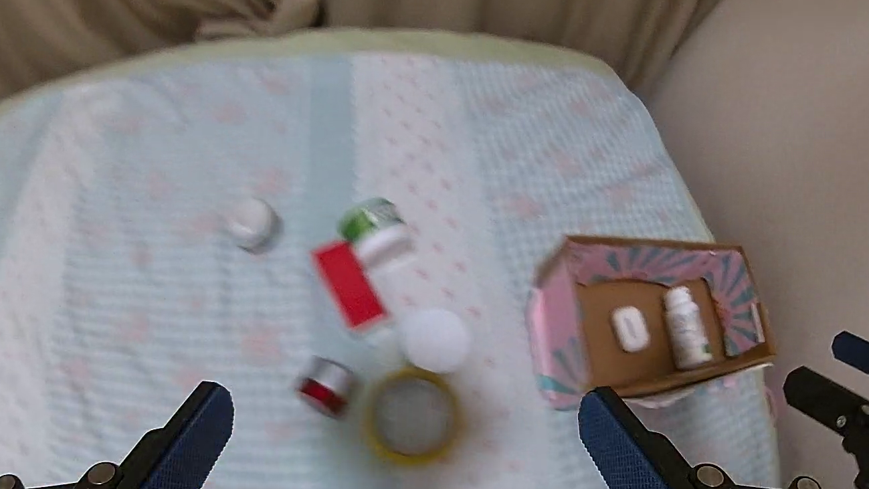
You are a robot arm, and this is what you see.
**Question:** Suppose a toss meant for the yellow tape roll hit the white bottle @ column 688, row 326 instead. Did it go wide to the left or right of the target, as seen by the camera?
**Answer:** right

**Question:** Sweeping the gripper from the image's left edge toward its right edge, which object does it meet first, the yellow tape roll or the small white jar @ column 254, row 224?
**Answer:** the small white jar

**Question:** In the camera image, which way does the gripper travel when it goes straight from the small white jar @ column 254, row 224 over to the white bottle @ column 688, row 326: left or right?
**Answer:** right

